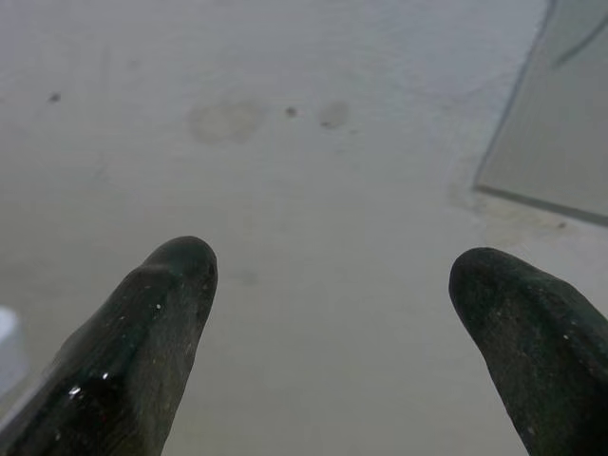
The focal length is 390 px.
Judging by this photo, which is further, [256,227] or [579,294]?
[256,227]

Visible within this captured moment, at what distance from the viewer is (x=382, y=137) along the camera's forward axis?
0.367 metres

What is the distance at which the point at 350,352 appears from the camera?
466 mm

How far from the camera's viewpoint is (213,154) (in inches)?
15.50

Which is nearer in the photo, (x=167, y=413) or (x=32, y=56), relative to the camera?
(x=167, y=413)

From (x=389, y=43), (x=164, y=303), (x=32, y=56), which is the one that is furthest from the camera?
(x=32, y=56)

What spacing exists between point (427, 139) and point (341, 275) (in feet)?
0.553

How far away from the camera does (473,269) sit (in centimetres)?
9.4

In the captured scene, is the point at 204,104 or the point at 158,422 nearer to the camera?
the point at 158,422

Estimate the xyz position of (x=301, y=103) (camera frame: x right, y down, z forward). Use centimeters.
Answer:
(-0.7, -11.8, 36.4)

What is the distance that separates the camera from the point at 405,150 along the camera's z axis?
1.210 ft

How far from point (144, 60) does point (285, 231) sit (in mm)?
217

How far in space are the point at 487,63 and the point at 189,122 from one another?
28.2 cm

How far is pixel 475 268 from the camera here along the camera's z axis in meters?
0.093

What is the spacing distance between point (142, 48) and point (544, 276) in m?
0.396

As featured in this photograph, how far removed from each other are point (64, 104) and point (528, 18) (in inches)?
17.44

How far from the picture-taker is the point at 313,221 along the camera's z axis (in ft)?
1.341

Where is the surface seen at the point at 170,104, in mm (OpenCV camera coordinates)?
(-137, -122, 380)

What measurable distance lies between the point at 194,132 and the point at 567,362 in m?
0.380

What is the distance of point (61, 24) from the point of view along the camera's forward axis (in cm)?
36.5

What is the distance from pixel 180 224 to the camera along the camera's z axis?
42.8 centimetres

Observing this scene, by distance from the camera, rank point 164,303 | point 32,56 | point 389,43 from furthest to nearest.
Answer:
point 32,56 → point 389,43 → point 164,303

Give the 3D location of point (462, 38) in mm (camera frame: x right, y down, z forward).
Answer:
(131, -162, 328)
